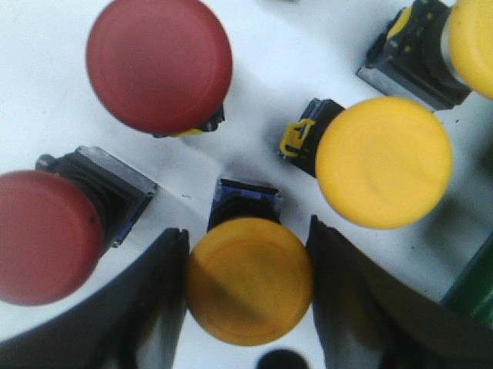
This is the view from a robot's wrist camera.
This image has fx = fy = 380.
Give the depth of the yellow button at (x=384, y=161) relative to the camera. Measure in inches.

around 4.2 in

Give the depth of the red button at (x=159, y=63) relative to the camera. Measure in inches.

around 3.9 in

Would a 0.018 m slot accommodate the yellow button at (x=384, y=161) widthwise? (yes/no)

no

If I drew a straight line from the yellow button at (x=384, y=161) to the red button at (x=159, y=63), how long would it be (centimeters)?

around 6.7 cm

